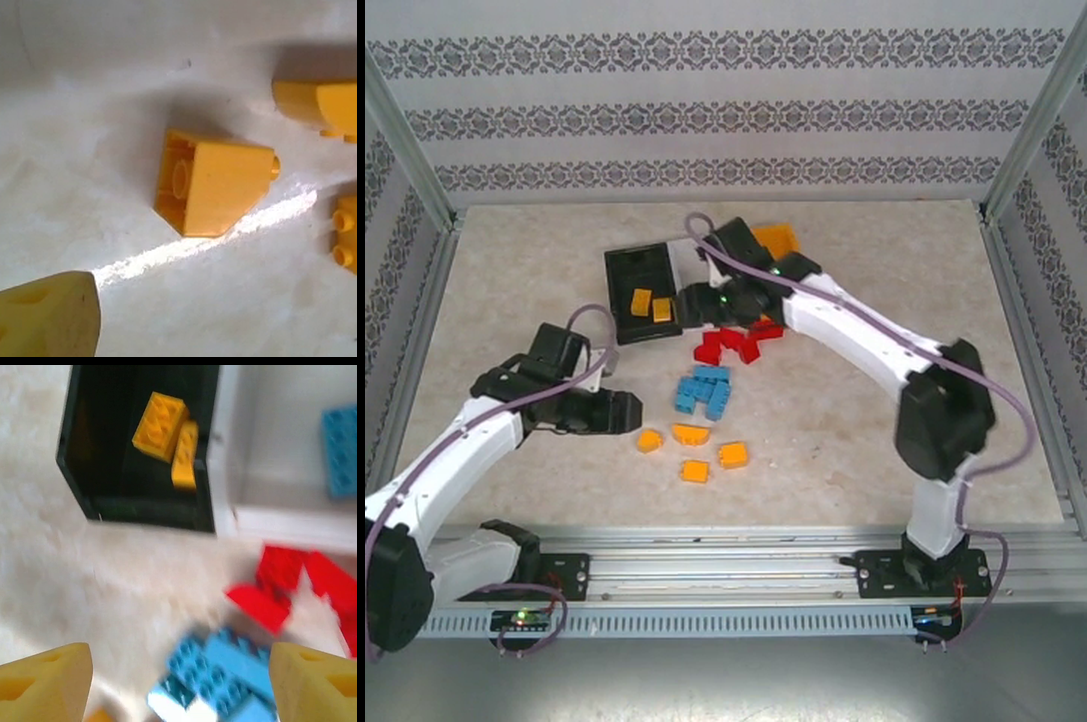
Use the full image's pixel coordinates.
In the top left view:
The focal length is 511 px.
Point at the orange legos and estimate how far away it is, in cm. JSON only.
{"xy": [211, 187], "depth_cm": 16.4}
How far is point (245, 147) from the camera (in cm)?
16.8
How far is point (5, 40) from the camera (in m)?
0.16
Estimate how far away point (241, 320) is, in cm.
21.2
